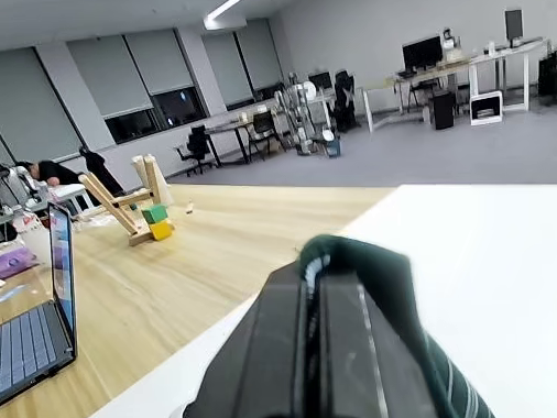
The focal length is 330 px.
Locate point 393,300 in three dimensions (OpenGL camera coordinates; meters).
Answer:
(0.032, -0.025, -0.088)

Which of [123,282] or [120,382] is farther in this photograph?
[123,282]

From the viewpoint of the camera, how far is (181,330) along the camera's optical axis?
488 mm

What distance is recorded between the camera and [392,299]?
88 millimetres

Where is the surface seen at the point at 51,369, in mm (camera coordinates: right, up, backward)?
(-325, -231, -486)

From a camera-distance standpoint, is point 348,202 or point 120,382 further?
point 348,202

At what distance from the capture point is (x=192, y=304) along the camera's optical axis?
545mm

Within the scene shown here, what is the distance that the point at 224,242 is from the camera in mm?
753

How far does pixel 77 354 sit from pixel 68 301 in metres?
0.096

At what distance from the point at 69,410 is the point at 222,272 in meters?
0.291

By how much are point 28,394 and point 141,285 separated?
24.3cm

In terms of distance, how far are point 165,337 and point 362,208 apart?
17.95 inches

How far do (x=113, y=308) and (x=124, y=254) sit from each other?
26.8 cm

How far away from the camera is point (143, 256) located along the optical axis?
810 mm

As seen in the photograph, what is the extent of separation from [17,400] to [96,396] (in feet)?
0.437

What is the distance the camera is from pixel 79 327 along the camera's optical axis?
582 mm

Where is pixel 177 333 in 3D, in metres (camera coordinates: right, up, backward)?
(-0.145, -0.182, -0.482)

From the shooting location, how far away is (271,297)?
7.6cm

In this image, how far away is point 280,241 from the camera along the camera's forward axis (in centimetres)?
67.1

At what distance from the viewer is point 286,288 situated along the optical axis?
79 mm
